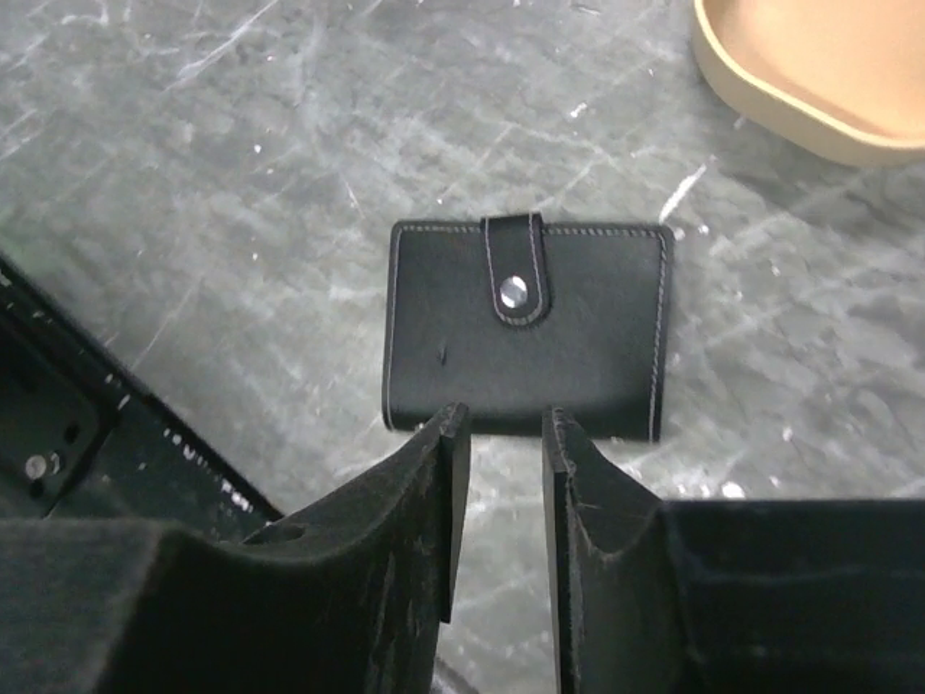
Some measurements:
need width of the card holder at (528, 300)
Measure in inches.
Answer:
4.1 in
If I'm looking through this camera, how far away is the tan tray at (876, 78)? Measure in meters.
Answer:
0.206 m
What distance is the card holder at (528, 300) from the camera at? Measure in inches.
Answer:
8.7 in
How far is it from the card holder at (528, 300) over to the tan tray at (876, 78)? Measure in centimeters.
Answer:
13.7 cm
